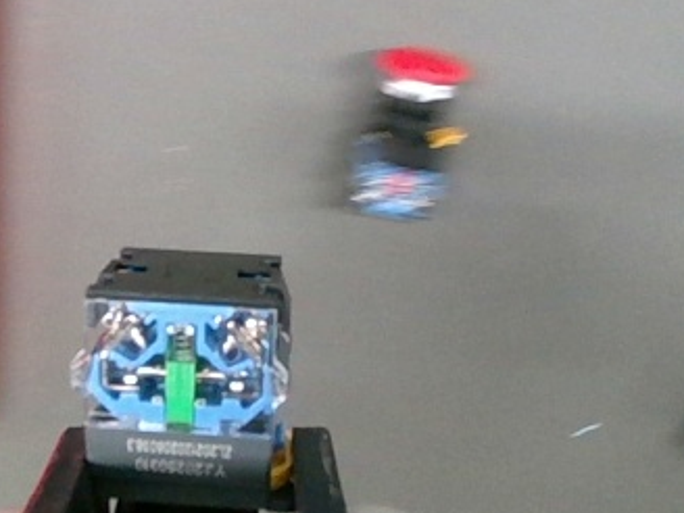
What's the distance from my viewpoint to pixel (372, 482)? 48.3 cm
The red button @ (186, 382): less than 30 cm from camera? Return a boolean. true
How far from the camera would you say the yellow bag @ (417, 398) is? There isn't a yellow bag in this view.
